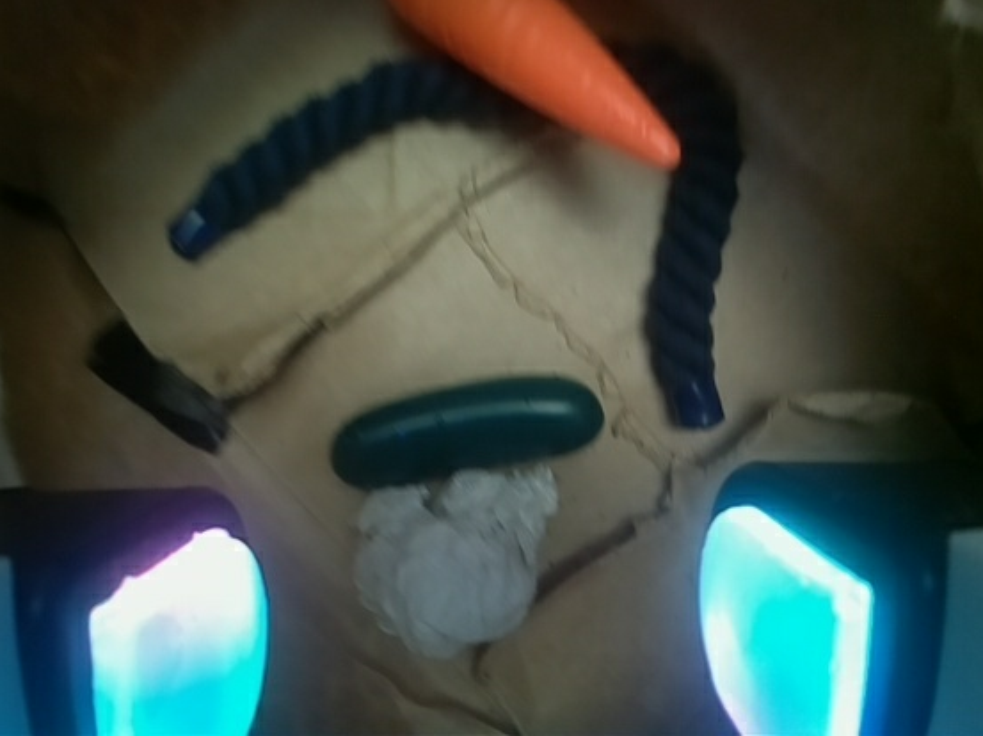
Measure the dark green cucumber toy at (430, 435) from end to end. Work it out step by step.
Actual size ≈ 7.5 cm
Edge pixels: (332, 453), (600, 405)
Size in the image = sqrt((600 - 332)^2 + (453 - 405)^2) = 272 px
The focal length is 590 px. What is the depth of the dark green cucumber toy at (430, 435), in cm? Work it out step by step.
Depth = focal length * actual size / size in the image = 590 * 7.5 / 272 = 16.3 cm
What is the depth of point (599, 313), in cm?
17.8
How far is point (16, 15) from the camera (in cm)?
15.1
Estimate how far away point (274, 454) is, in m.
0.181
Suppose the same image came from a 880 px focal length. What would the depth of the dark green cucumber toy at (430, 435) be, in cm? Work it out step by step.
Depth = focal length * actual size / size in the image = 880 * 7.5 / 272 = 24.3 cm
